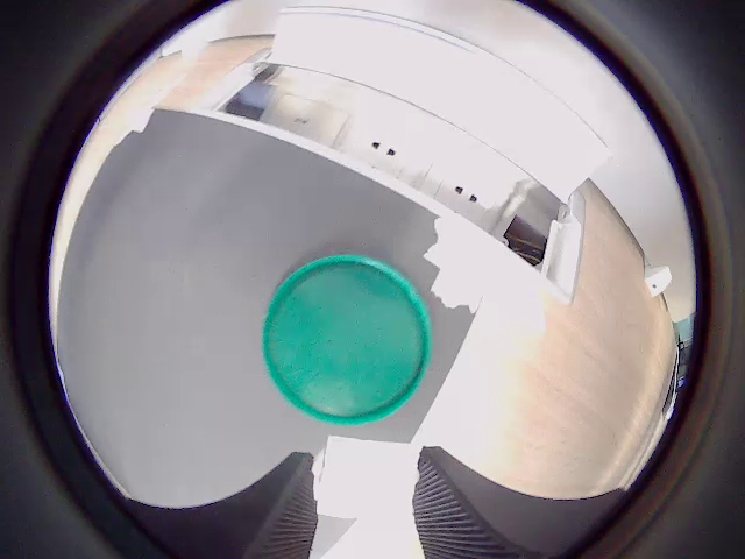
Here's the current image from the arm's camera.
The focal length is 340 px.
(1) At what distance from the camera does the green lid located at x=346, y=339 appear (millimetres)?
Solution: 166 millimetres
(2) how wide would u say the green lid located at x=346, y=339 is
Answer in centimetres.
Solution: 8.6 centimetres
